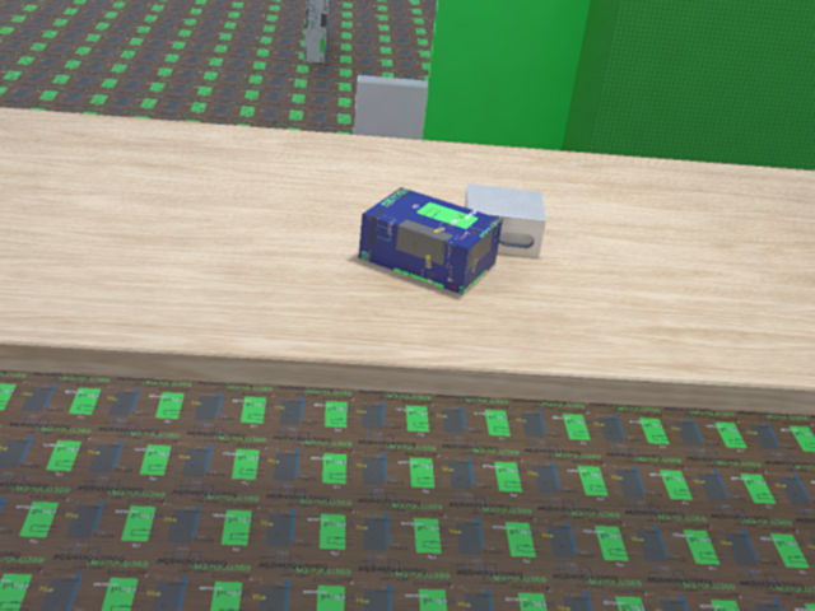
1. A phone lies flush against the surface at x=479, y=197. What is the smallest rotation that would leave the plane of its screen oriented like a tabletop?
approx. 0 deg
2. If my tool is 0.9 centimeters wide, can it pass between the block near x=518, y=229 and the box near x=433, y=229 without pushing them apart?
no
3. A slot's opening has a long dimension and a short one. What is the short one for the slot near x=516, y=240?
approx. 1.6 centimeters
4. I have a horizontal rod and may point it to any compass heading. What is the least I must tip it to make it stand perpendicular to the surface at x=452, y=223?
approx. 90 deg
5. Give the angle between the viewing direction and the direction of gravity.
approx. 59 deg
